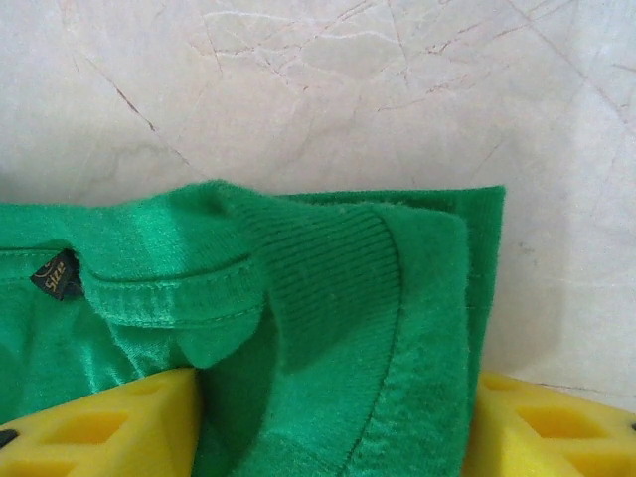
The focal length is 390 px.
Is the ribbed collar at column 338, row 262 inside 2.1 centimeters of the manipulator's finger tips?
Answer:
no
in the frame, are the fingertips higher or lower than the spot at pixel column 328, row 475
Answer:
higher
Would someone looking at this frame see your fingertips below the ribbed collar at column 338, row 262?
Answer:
yes
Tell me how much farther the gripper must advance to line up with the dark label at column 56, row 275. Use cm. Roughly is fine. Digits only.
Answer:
2
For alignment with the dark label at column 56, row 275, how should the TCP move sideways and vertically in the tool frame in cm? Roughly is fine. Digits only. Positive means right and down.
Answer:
-7, -2
